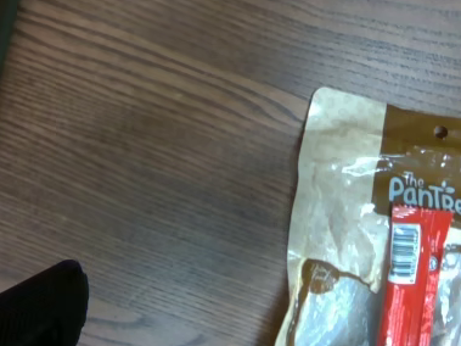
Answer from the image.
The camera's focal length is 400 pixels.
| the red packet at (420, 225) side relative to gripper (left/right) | right |
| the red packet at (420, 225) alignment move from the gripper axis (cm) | 7 to the right / 6 down |
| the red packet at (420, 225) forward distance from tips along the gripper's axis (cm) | 10 |
